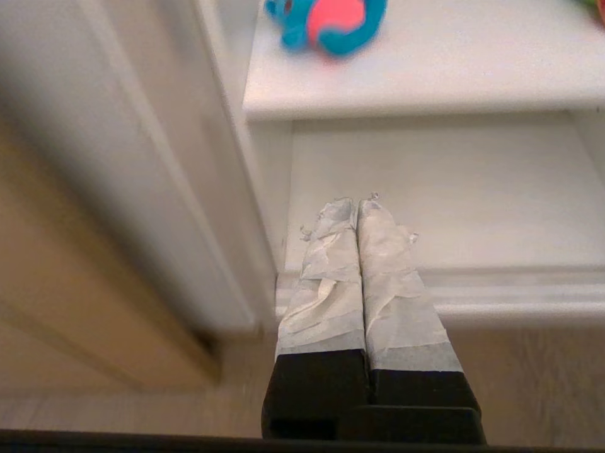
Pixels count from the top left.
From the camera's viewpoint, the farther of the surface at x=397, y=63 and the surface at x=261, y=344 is the surface at x=261, y=344.
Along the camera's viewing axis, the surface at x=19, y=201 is 347 mm out.
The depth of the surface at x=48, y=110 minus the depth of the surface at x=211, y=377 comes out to -389 mm.
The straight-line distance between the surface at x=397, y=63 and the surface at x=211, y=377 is 631 mm.
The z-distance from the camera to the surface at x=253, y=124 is 606 mm.
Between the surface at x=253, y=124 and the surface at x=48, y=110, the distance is 277 mm.
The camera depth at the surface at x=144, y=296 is 528 mm.
